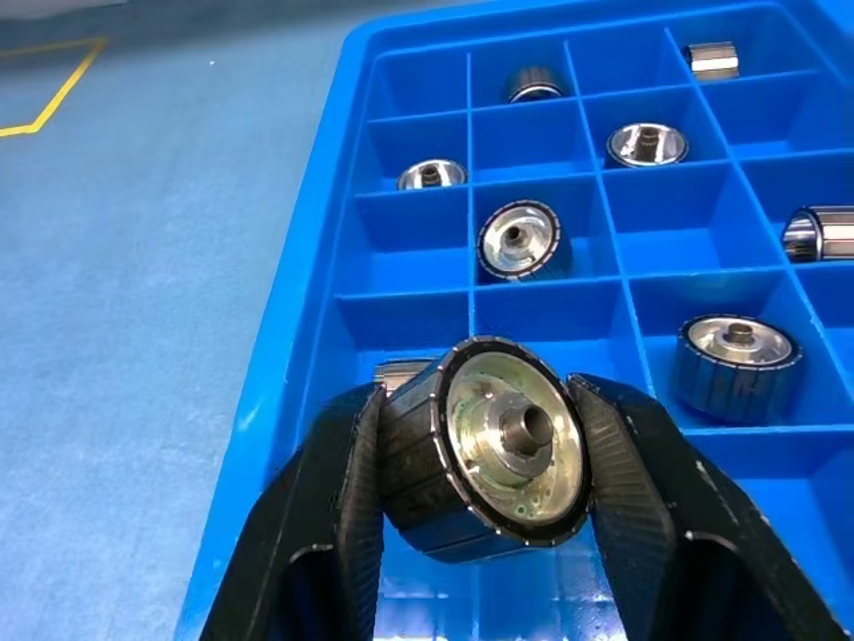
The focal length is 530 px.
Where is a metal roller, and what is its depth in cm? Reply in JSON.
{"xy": [485, 470], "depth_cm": 8.5}
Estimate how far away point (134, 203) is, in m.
0.334
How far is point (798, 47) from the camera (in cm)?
21.9
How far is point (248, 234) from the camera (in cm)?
29.5
